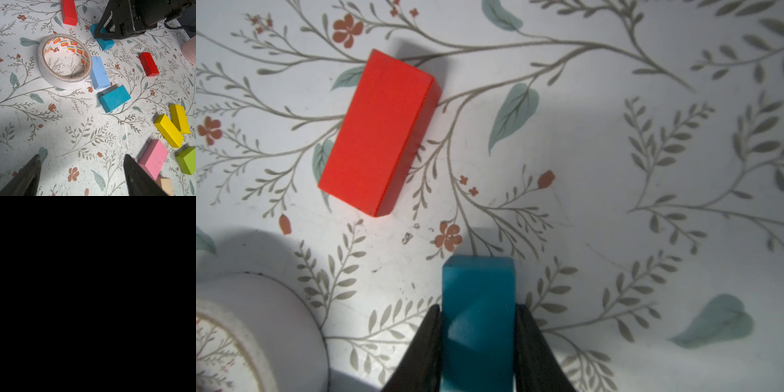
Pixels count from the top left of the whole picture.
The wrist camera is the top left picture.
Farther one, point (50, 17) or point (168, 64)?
Point (168, 64)
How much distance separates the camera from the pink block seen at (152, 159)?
Roughly 20.3 cm
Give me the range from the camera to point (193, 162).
Roughly 25.2 cm
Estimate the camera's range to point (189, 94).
Roughly 36.8 cm
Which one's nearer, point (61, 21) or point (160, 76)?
Point (61, 21)
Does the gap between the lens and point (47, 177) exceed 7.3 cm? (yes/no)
Yes
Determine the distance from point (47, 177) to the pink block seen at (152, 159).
Roughly 17.1 cm
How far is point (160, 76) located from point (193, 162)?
Roughly 19.4 cm
